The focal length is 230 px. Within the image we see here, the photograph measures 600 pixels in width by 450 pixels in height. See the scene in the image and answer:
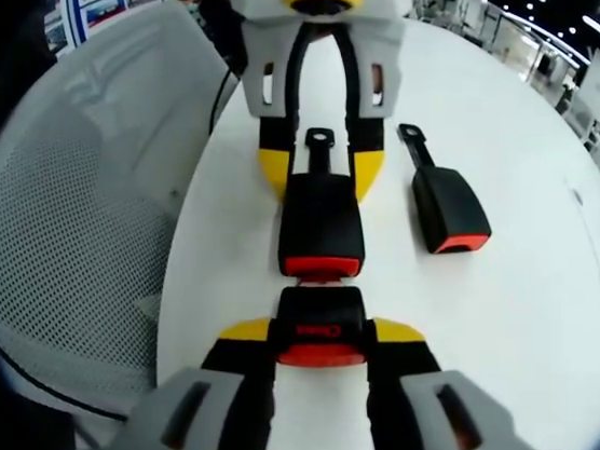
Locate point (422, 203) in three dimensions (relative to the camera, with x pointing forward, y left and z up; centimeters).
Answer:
(15.8, -9.4, 1.7)

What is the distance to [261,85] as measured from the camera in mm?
115

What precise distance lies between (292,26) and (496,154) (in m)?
0.291

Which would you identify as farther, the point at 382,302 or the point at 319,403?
the point at 382,302

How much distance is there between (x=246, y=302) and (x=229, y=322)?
1.8 centimetres

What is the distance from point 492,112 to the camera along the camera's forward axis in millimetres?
268

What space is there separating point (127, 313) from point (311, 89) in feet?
1.086

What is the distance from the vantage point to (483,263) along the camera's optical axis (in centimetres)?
14.2

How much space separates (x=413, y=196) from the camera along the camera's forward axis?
0.582ft

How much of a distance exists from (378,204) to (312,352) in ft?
0.402

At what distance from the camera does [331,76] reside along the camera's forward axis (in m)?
0.298

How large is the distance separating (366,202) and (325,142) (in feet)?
0.237

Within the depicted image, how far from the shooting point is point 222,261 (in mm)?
157

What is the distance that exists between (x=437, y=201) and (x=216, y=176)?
18.7cm

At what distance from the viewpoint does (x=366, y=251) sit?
6.13 inches

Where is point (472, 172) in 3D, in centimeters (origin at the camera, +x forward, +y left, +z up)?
(19.1, -18.5, 5.7)

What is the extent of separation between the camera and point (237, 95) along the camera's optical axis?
276 millimetres

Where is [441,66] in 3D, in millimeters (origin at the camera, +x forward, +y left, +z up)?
(369, -334, 382)

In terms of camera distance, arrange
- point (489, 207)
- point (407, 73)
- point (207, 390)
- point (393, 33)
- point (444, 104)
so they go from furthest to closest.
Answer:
1. point (407, 73)
2. point (444, 104)
3. point (489, 207)
4. point (393, 33)
5. point (207, 390)

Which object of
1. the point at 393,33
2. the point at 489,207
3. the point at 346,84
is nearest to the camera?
the point at 393,33

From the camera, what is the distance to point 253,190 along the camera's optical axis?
18.8 cm

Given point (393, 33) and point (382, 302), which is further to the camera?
point (382, 302)

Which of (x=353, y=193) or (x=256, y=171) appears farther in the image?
(x=256, y=171)
